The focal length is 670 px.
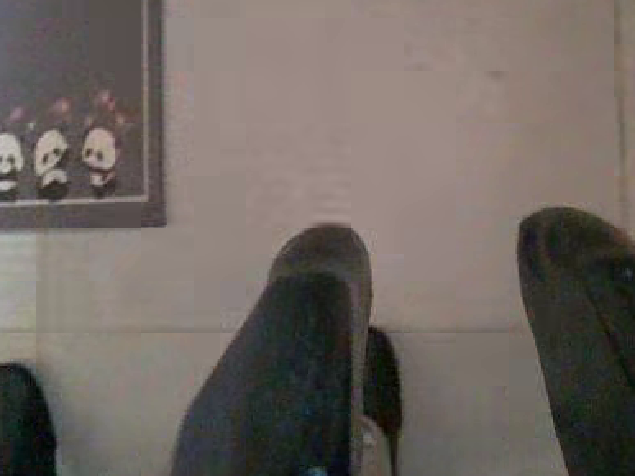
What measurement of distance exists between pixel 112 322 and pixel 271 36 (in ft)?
1.069

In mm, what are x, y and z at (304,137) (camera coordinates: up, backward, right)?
(100, -650, -12)

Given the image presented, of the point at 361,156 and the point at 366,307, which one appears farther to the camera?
the point at 361,156

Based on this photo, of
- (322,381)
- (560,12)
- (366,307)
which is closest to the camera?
(322,381)

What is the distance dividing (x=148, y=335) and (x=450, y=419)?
12.05 inches

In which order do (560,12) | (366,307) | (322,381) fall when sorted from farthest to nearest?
(560,12)
(366,307)
(322,381)

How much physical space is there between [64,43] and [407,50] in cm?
34.6

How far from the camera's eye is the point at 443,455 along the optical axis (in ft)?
2.104

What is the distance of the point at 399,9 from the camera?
0.635 m

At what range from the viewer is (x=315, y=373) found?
65 mm

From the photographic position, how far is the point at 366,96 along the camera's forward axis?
0.642m

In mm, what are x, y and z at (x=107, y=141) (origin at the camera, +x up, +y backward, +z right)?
(97, -673, -210)

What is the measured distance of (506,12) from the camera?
622mm

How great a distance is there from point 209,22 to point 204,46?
0.083 ft

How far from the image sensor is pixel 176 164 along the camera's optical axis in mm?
666

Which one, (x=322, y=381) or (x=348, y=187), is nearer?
(x=322, y=381)

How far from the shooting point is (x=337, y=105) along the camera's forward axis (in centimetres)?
64.5

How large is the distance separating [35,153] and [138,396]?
0.265 m

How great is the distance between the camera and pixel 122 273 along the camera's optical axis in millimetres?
677

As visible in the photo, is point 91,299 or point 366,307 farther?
point 91,299

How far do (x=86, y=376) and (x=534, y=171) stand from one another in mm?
485

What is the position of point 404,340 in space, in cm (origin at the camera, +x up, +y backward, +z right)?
(-9.8, -64.4, 8.4)

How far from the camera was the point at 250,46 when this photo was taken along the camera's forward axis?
0.653m
